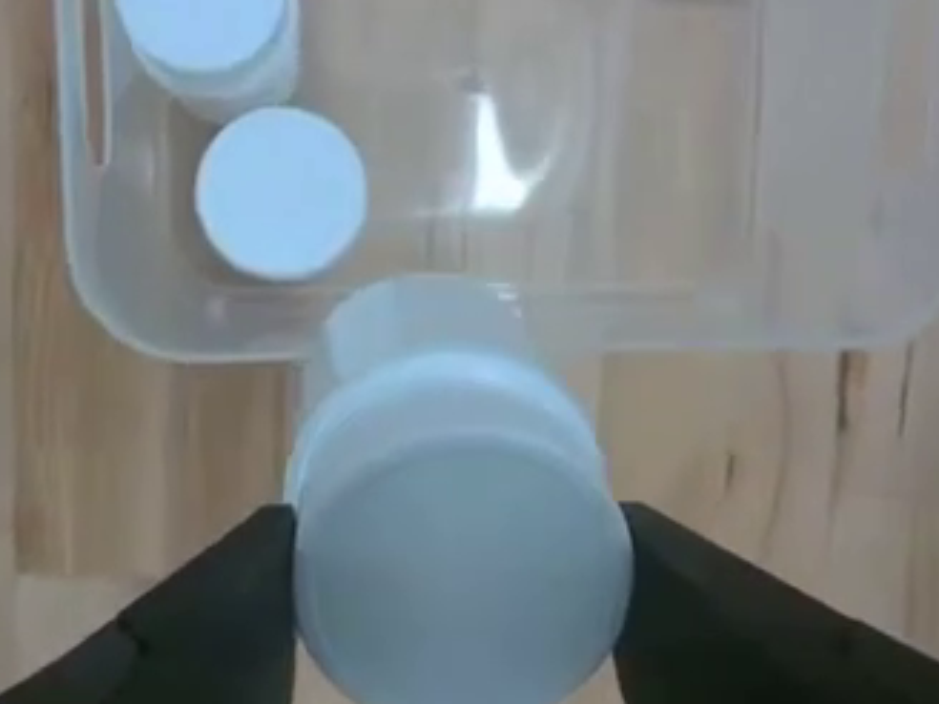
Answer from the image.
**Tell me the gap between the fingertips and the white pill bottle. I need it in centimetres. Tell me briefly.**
I'd put it at 1.5 cm.

